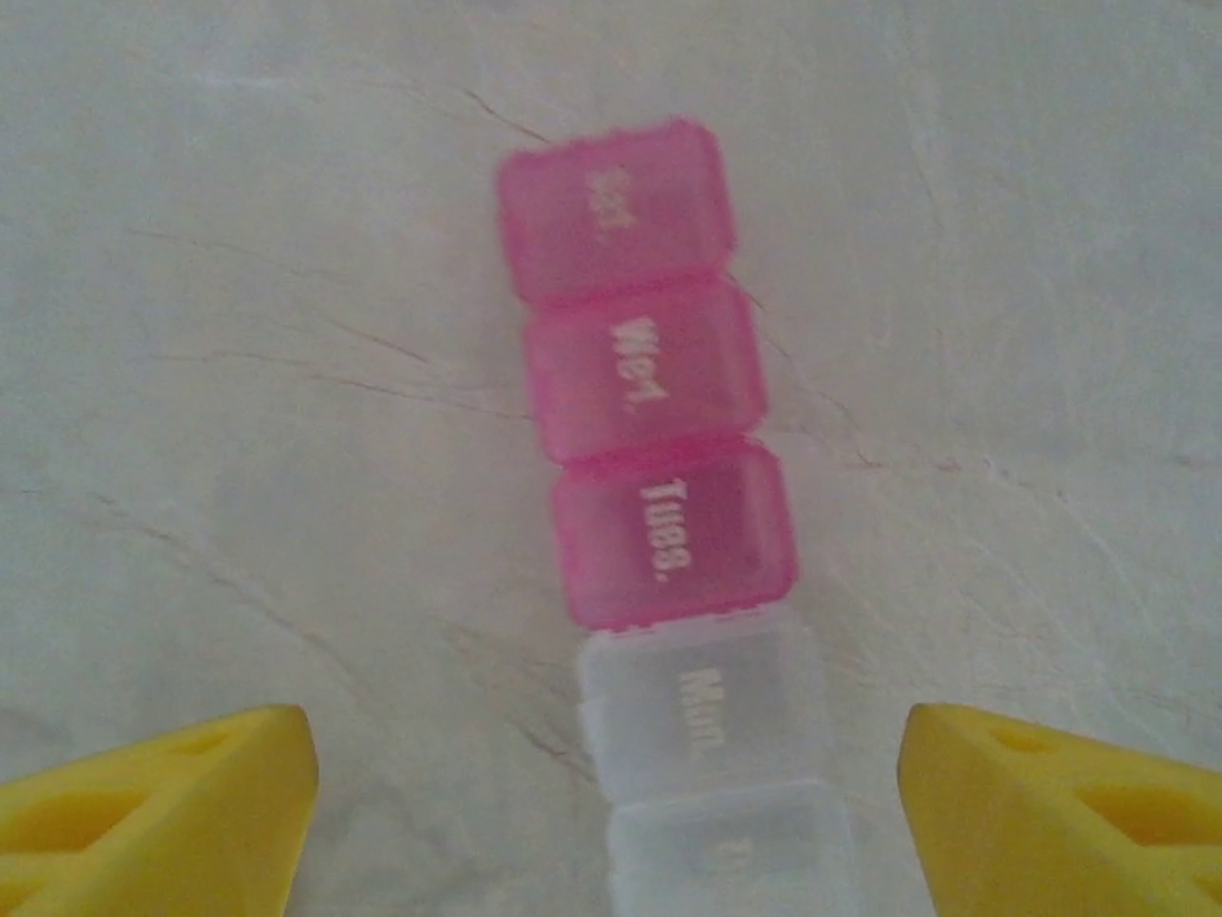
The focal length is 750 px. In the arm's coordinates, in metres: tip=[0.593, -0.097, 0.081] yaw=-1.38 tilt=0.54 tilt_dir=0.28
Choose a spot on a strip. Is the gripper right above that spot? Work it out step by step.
Strip: pixel (659, 480)
Going straight down, the gripper lands at: (616, 686)
Offset right in the picture: about 0.008 m
Offset up in the picture: about 0.035 m
Picture right, in the arm's axes = (cos(yaw), sin(yaw)) = (cos(-1.38), sin(-1.38)) = (0.190, -0.982)
Picture up, in the arm's axes = (-sin(yaw), cos(yaw)) = (0.982, 0.190)
Move = offset right * picture right + offset up * picture up = 0.008 * (0.190, -0.982) + 0.035 * (0.982, 0.190) = (0.036, -0.001) m
New position = tip + move = (0.593, -0.097) + (0.036, -0.001) = (0.629, -0.098) m
Length of the move = sqrt(0.036^2 + (-0.001)^2) = 0.036 m
Lined up (within 0.02 m)? 0.036 >= 0.02, so no
